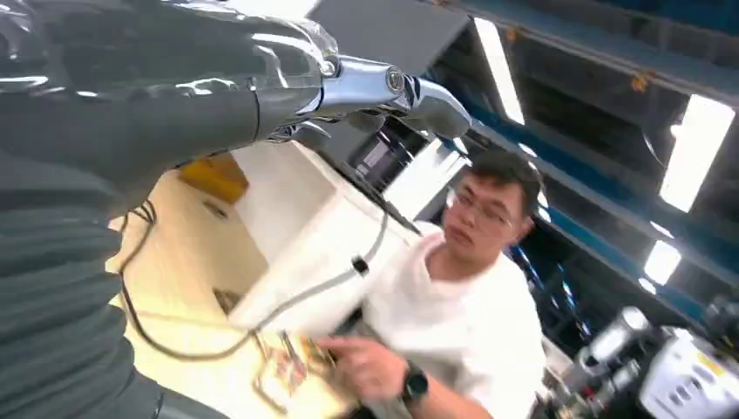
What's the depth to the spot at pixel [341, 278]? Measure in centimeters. 55.3 cm
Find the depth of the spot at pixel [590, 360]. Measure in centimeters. 178.5 cm
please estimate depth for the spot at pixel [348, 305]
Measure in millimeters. 610 mm
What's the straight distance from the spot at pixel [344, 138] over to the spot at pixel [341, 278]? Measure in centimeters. 20.4 cm
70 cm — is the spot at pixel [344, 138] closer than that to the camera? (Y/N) Y
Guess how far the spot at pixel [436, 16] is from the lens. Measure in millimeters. 520 mm
